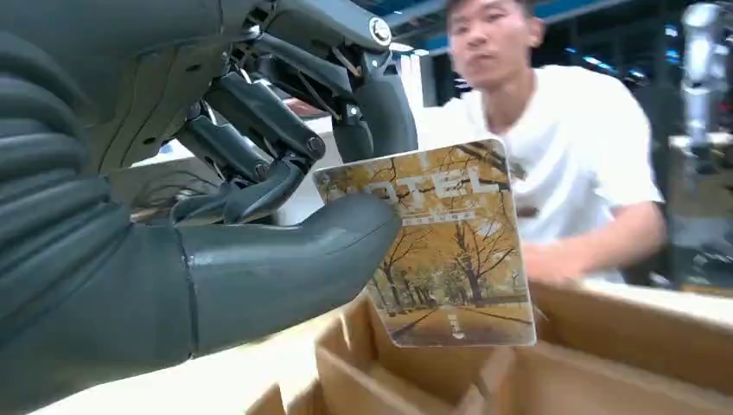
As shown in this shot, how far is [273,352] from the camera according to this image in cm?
42.2

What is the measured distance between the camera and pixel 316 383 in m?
0.23

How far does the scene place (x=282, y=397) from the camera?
0.696 feet

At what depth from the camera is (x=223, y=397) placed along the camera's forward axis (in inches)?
14.07

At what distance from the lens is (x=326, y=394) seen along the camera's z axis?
22.1 centimetres

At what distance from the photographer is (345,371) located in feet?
0.64
